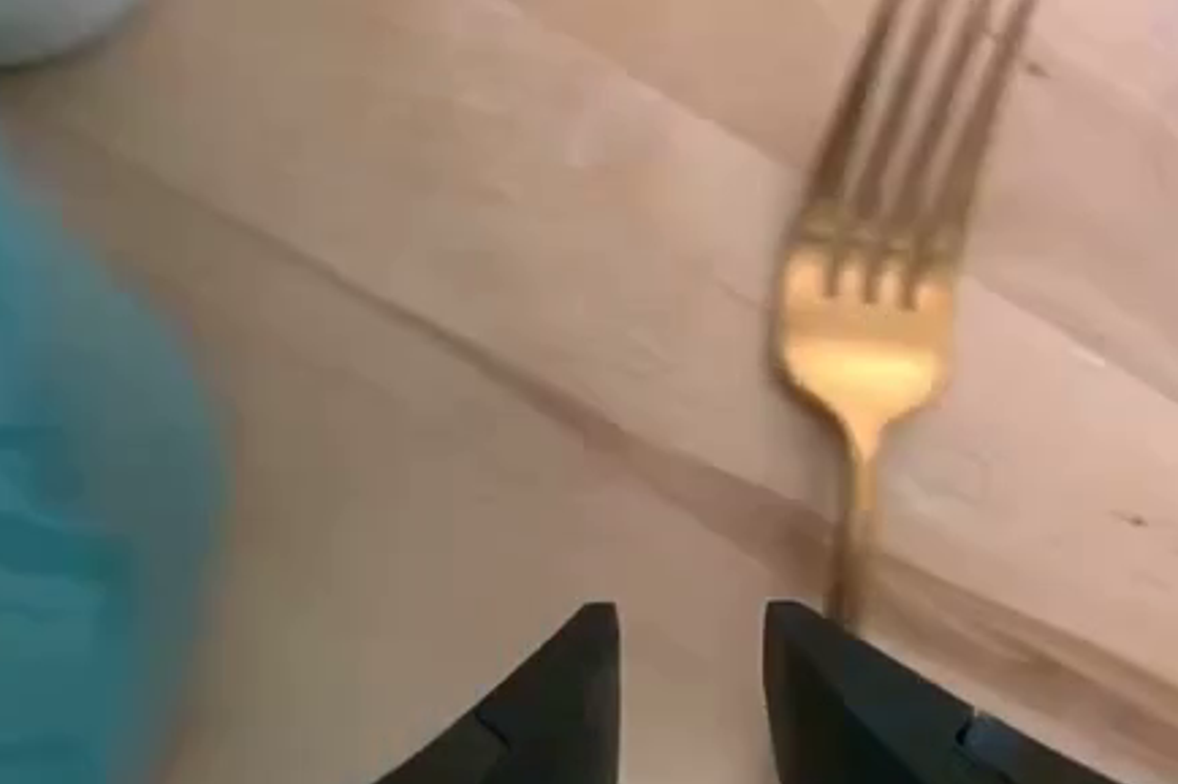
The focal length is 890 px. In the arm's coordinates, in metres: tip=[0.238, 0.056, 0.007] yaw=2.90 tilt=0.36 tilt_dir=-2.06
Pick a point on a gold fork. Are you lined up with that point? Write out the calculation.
Gold fork: at (861, 313)
Going straight down, the gripper lands at: (675, 602)
Gap right in the picture ≈ 0.029 m
Gap up in the picture ≈ 0.044 m
Picture right, in the arm's axes = (cos(yaw), sin(yaw)) = (cos(2.90), sin(2.90)) = (-0.971, 0.239)
Picture up, in the arm's axes = (-sin(yaw), cos(yaw)) = (-0.239, -0.971)
Move = gap right × picture right + gap up × picture up = 0.029 × (-0.971, 0.239) + 0.044 × (-0.239, -0.971) = (-0.039, -0.036) m
Goal = tip + move = (0.238, 0.056) + (-0.039, -0.036) = (0.199, 0.020) m
Length of the move = √((-0.039)² + (-0.036)²) = 0.053 m
Lined up (within 0.02 m)? 0.053 ≥ 0.02, so no
